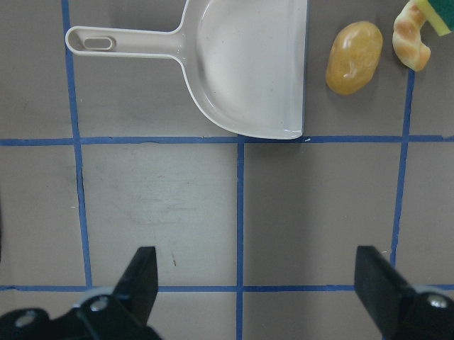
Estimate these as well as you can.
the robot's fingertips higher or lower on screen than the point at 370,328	higher
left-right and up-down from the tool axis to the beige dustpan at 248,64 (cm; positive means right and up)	[0.3, 11.9]
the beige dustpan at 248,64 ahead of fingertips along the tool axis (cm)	33.4
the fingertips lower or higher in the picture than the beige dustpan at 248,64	lower
